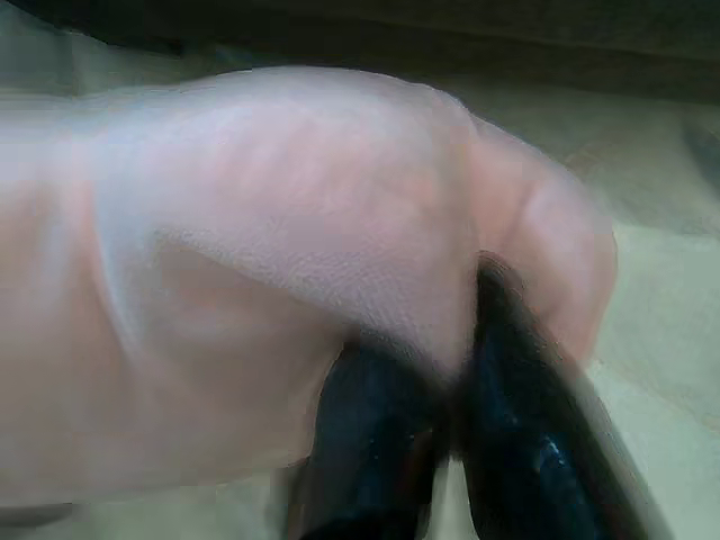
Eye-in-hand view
- please estimate depth for pixel (232,177)
- 2.6 inches
- Tell which is farther away: pixel (97,234) or pixel (416,226).
- pixel (97,234)
- Estimate the camera's range to pixel (158,376).
- 3.5 inches
- What's the as-the-crow-flies distance from pixel (416,226) to pixel (97,234)?
- 2.4 inches
- Determine whether pixel (160,251) is positioned at a distance of less than 1.3 inches from the camera.
- no
- distance from camera to pixel (260,180)?
- 2.6 inches
- What's the spatial distance between pixel (158,376) and pixel (260,180)?
- 1.9 inches
